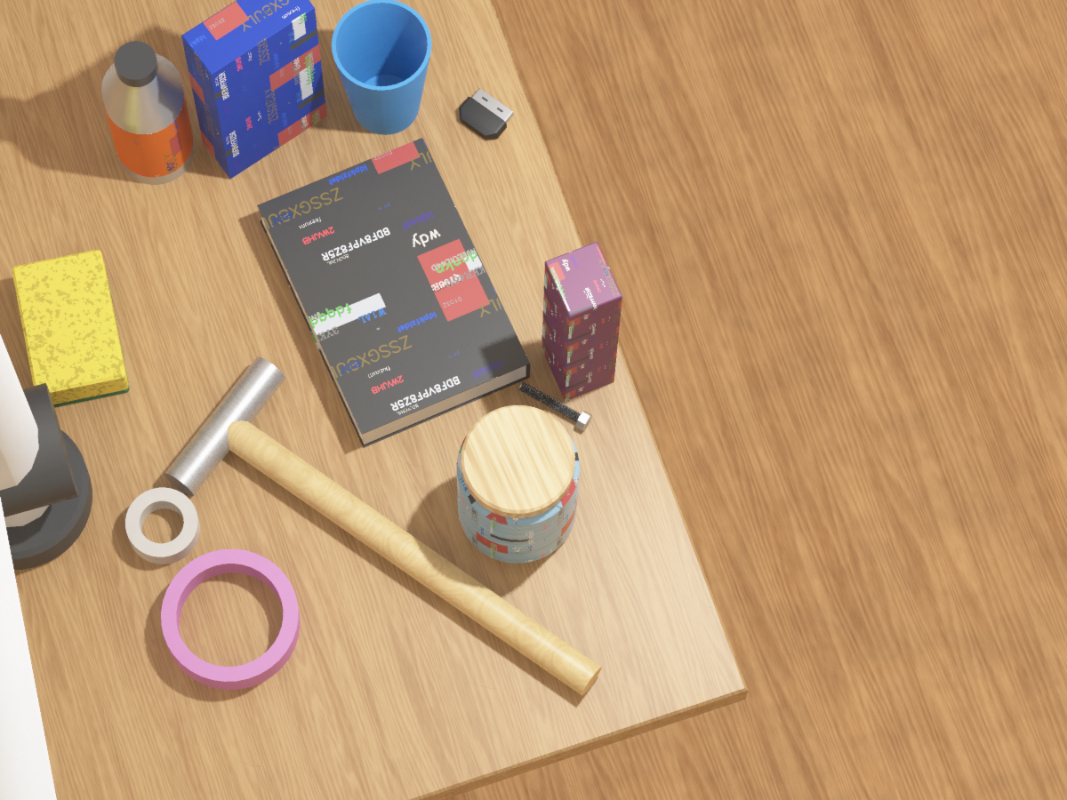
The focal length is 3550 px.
What's the distance between the book near (393, 292) and the cup near (382, 63)? In m, please. Round it.
Answer: 0.2 m
I want to know how far the jar near (517, 484) is from the sponge near (71, 327). In m, please. Round it.
Answer: 0.4 m
Estimate depth: the cup near (382, 63). In m, please. Round it.
Answer: 2.7 m
How far into the scene is the book near (393, 292), counting from the camera? In m, please. Round it.
Answer: 2.6 m
Could you figure out which of point (463, 514) and point (650, 181) is farther away?
Answer: point (650, 181)
What's the camera depth reading for the sponge near (71, 327)? In m, please. Round it.
Answer: 2.6 m
